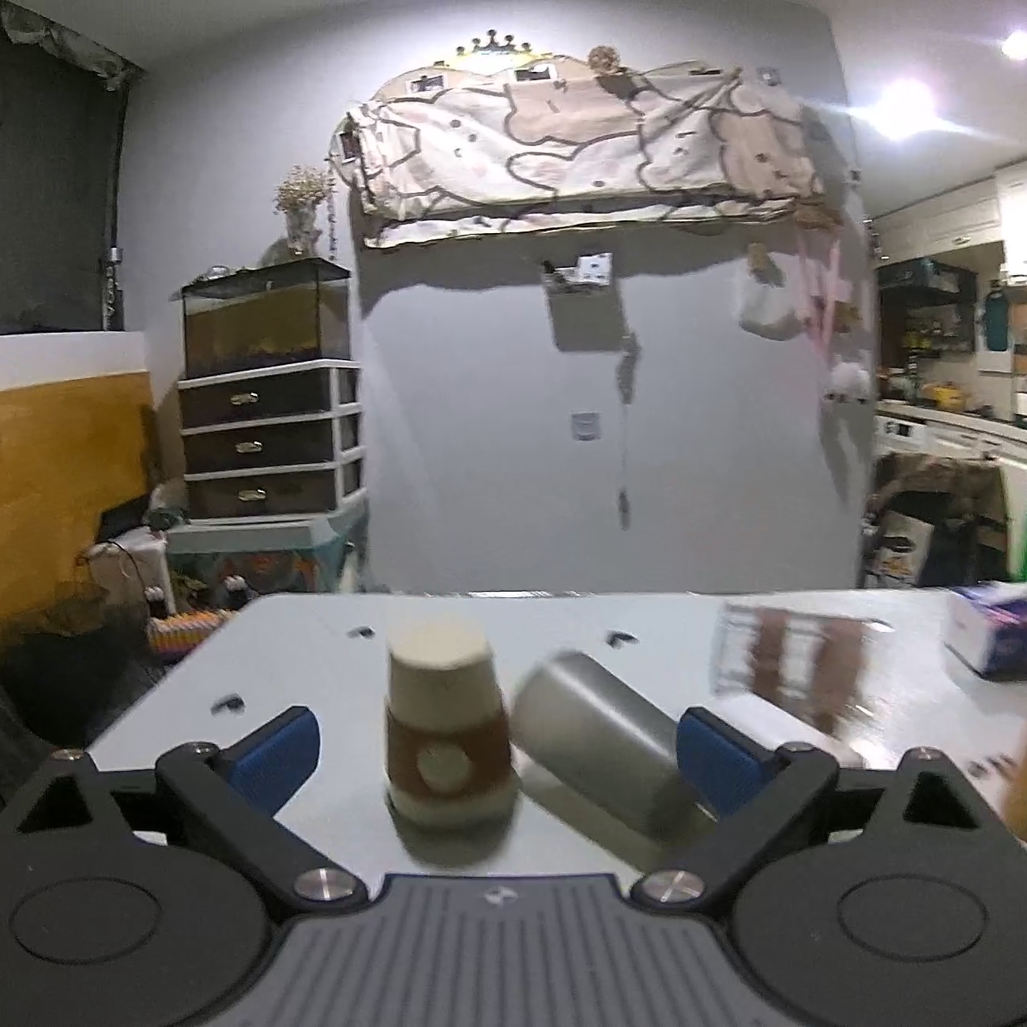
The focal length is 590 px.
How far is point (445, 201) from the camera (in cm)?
100.5
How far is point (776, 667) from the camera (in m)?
0.376
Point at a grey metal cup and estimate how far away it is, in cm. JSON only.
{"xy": [577, 718], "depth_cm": 32.4}
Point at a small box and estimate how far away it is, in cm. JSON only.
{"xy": [998, 633], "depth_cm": 38.8}
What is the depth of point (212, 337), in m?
0.998
